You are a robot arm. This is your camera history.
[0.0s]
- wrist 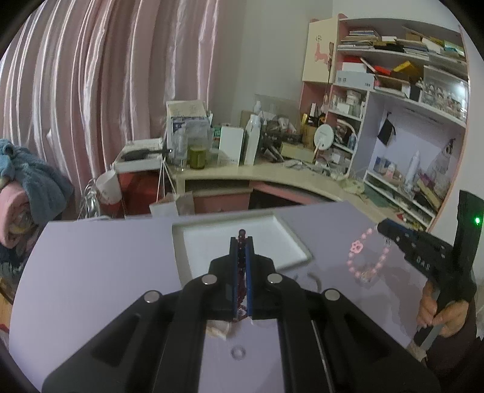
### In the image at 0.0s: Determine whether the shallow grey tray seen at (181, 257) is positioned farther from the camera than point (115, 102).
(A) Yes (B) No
B

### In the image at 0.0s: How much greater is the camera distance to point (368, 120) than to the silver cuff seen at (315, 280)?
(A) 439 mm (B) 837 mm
A

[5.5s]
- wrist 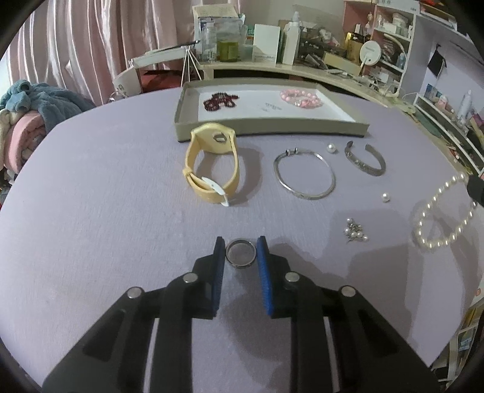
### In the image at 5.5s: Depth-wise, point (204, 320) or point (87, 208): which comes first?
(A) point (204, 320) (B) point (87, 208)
A

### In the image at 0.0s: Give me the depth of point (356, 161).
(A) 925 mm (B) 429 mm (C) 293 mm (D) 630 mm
A

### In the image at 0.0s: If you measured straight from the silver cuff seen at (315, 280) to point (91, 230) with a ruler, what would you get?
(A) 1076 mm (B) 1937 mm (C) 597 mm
C

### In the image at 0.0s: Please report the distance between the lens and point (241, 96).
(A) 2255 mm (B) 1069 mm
B

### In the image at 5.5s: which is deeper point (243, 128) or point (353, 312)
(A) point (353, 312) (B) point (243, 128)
B

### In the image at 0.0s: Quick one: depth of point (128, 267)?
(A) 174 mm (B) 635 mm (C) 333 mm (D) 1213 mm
C

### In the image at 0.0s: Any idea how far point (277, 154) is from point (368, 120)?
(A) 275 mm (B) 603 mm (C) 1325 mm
B

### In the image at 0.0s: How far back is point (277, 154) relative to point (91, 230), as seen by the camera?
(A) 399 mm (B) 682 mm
B

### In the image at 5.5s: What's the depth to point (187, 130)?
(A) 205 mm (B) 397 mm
A

